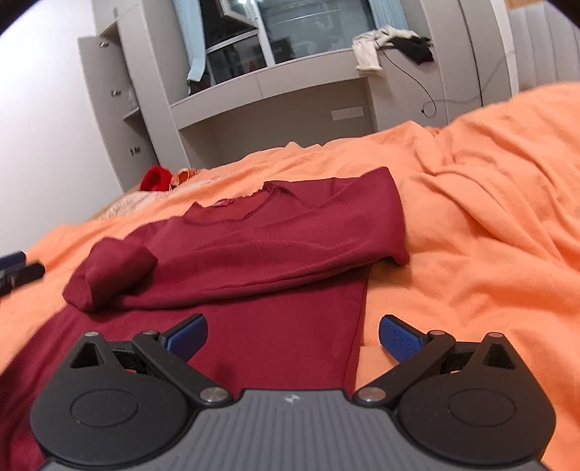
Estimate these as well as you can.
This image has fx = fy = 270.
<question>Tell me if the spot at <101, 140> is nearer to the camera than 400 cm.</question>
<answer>Yes</answer>
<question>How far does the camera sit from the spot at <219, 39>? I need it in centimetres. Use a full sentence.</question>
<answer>In this image, the depth of the spot at <219, 39> is roughly 183 cm.</answer>
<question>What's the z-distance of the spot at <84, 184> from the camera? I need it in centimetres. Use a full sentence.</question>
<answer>The range from the camera to the spot at <84, 184> is 146 cm.</answer>
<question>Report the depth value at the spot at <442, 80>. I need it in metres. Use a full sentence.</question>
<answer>Relative to the camera, the spot at <442, 80> sits at a depth of 1.22 m.</answer>
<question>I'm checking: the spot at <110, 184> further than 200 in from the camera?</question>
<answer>No</answer>
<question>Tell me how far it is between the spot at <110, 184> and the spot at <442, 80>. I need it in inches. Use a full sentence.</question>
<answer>Going straight from the spot at <110, 184> to the spot at <442, 80> covers 98 in.</answer>
